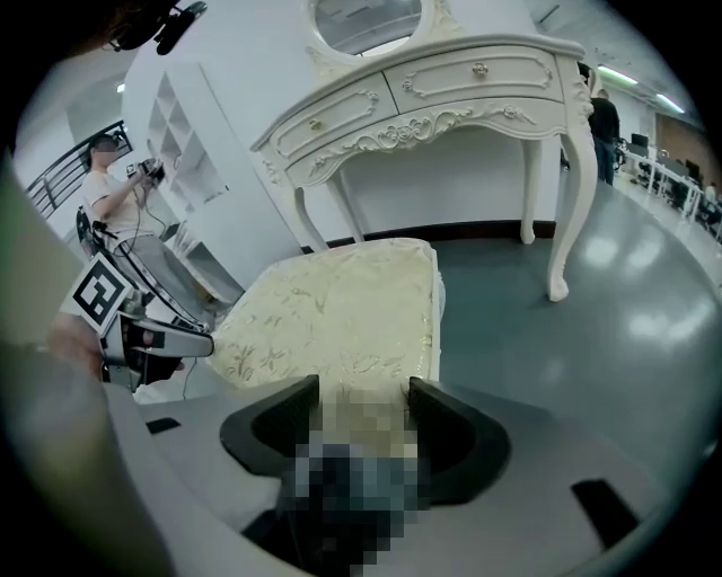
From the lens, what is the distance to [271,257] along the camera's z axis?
3.782 feet

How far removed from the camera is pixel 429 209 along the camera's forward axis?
81.8cm

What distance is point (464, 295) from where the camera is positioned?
2.007ft

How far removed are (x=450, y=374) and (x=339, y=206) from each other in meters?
0.939

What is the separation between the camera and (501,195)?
1.987 ft

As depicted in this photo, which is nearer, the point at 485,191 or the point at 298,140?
the point at 298,140

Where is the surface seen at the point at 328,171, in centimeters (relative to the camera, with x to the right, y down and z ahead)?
(-8.9, -36.7, 44.2)

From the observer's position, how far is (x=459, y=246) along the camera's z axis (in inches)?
32.36

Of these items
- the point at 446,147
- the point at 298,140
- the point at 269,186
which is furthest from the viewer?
the point at 269,186

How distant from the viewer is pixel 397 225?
966mm

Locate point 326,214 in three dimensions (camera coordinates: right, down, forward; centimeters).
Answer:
(-21.3, -53.3, 106.7)

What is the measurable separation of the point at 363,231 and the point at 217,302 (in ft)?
5.409

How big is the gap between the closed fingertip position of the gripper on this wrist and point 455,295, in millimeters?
657

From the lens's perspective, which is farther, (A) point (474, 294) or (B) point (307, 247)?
(B) point (307, 247)

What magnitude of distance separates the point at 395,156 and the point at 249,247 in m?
1.021

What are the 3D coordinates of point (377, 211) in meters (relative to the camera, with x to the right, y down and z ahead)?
(0.111, -0.488, 0.939)

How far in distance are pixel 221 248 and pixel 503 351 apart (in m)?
1.406

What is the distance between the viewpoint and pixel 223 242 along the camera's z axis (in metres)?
0.848

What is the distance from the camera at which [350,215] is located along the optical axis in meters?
0.913

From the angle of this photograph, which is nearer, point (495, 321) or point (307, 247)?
point (495, 321)

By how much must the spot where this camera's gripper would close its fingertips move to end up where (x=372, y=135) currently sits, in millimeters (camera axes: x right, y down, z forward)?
(43, -455, 232)

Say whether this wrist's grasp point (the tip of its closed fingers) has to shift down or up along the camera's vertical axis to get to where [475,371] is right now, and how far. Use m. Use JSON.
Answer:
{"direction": "down", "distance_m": 0.174}

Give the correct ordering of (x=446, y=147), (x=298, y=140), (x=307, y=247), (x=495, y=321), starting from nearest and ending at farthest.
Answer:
1. (x=298, y=140)
2. (x=495, y=321)
3. (x=446, y=147)
4. (x=307, y=247)

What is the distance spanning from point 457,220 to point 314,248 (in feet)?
2.491

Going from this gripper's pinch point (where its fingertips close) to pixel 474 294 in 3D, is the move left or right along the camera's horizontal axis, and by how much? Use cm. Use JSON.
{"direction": "right", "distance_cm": 46.4}

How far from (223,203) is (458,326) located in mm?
1375

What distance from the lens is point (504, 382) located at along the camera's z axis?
35.7 cm
